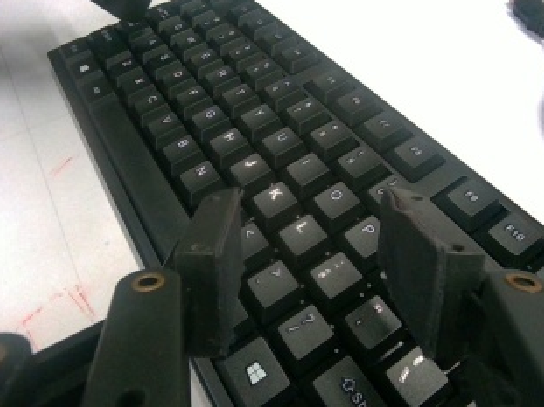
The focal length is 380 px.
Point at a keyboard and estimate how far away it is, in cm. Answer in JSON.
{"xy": [214, 105], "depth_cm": 18.1}
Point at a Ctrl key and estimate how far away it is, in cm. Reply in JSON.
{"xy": [254, 376], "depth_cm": 11.3}
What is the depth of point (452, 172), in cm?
15.1
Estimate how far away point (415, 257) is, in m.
0.078
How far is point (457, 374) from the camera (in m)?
0.109
